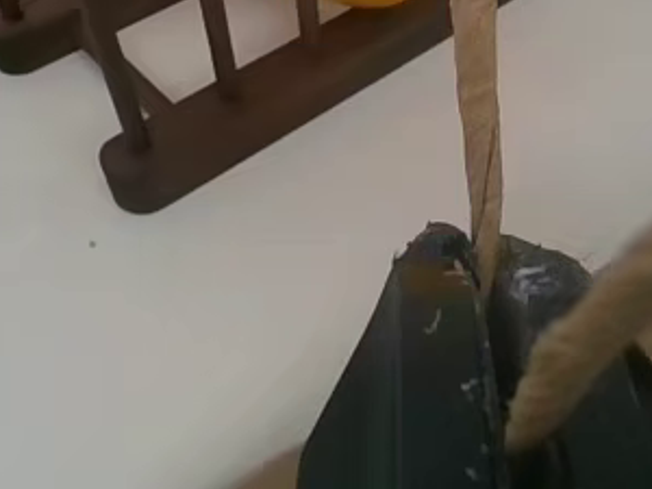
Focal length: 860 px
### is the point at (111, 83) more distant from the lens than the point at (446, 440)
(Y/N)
Y.

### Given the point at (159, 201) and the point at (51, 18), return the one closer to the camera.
point at (159, 201)

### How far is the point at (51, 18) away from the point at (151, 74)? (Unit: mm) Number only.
47

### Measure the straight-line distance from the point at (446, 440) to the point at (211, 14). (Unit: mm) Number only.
256

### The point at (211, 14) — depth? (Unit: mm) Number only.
297

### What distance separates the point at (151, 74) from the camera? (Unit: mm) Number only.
351

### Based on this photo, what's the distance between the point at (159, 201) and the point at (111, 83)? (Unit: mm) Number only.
44

